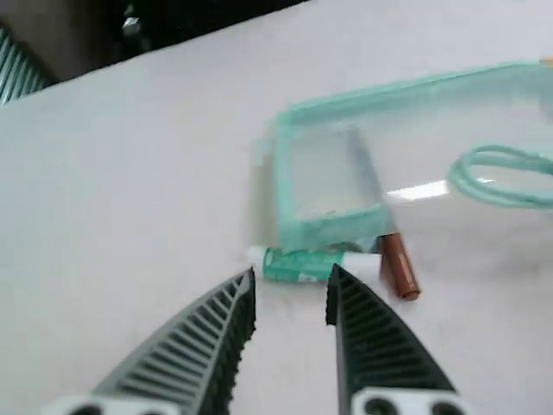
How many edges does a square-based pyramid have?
Eight edges
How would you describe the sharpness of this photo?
The photo is rather soft and slightly blurred, with little fine detail.
Which of the two, the green-and-white tube at pixel (x=307, y=264) or the surface at (x=398, y=135), is further from the camera?
the surface at (x=398, y=135)
How far is it from the surface at (x=232, y=139) over to the green-and-white tube at pixel (x=307, y=264)?
14.8 cm
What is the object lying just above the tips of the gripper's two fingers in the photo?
It is a small green and white tube.
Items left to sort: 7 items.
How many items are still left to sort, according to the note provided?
7 items
Which object, the surface at (x=456, y=270) or the surface at (x=480, y=161), has more distance to the camera?
the surface at (x=480, y=161)
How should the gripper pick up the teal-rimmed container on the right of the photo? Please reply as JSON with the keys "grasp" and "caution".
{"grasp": "Pinch the rim gently from above", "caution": "Keep it level so that nothing inside slides out"}
